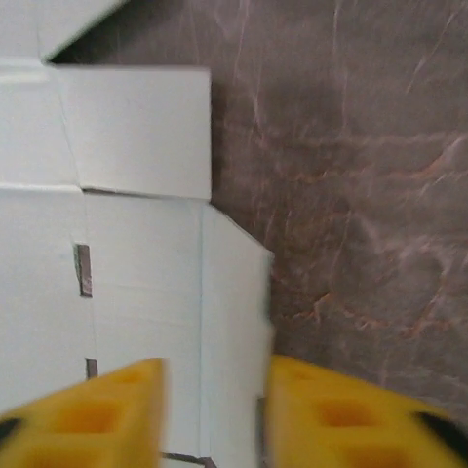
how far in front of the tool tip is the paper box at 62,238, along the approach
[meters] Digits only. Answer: 0.048
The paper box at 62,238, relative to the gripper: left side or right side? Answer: left
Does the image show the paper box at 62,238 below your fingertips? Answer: no
